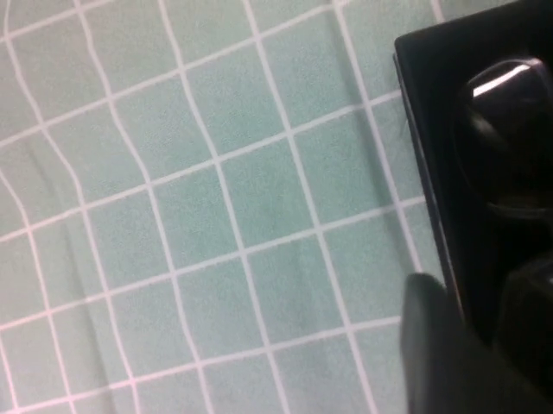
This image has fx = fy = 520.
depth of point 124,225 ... 267 mm.
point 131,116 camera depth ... 259 mm.
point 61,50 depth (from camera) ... 266 mm.
